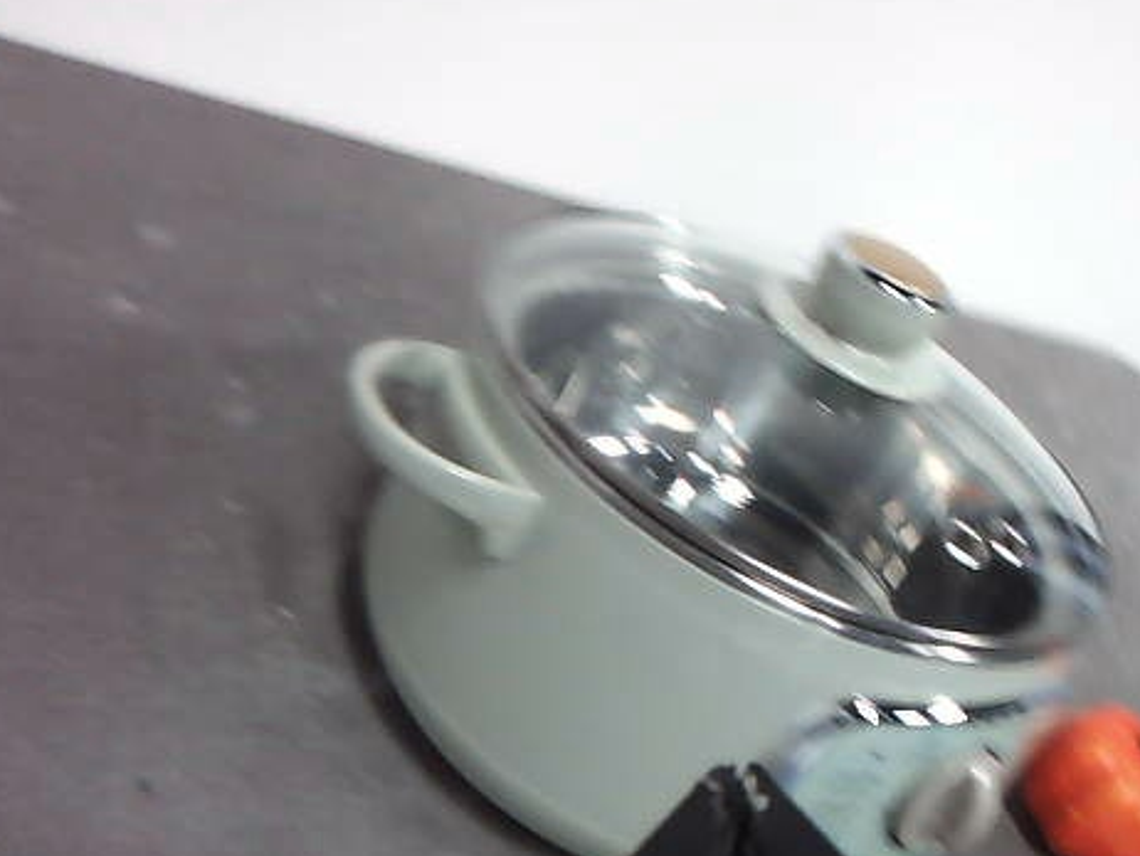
**Suppose another picture is butted against this photo's left edge. Is the orange pumpkin nearer that shared border than the opposite edge?**
no

**Which would be more likely to stick out past the edges of a small coaster if placed on it, the knob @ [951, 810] or the orange pumpkin?**
the orange pumpkin

**If someone assumed the knob was exactly as large as the orange pumpkin, would they overestimate or underestimate the size of the knob?**
overestimate

